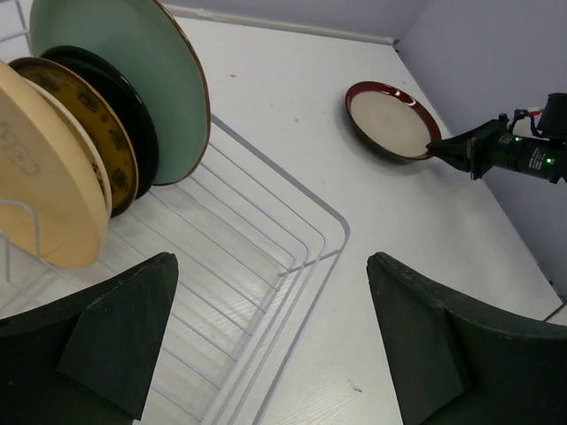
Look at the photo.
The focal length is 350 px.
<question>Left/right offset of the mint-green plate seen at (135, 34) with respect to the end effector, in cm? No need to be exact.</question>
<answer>12 left</answer>
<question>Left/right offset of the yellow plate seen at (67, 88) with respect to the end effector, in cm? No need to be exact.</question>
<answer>17 left</answer>
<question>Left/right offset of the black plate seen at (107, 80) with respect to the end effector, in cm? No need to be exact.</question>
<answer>14 left</answer>
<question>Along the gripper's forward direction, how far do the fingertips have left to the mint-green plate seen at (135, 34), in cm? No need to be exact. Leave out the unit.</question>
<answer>21</answer>
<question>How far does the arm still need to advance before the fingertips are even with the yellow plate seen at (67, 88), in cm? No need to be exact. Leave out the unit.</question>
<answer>17</answer>
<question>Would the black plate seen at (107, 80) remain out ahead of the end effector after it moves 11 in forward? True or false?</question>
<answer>False.</answer>
